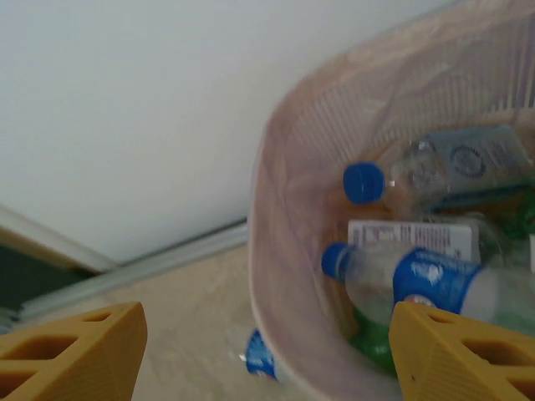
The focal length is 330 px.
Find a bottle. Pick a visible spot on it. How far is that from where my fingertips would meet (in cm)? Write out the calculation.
Where the fingertips would meet: pixel (267, 317), depth ≈ 9.4 cm
Bottle: pixel (469, 166), depth ≈ 25.3 cm
Forward = object depth - fingertip depth = 25.3 - 9.4 = 15.9 cm
Right of the fingertips ≈ 15.7 cm
Down from the fingertips ≈ -5.8 cm
Distance = sqrt(forward^2 + right^2 + down^2) = sqrt(15.9^2 + 15.7^2 + (-5.8)^2) = 23.1 cm
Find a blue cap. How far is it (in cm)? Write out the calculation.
Position in the image: (363, 177)
Edge pixels: (343, 183), (384, 183)
Size in the image = 384 - 343 = 41 px
Real size ≈ 3.2 cm
Depth = focal length * real size / size in the image = 330 * 3.2 / 41 = 25.8 cm
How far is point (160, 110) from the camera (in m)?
0.485
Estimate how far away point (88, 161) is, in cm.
55.4
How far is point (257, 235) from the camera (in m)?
0.205
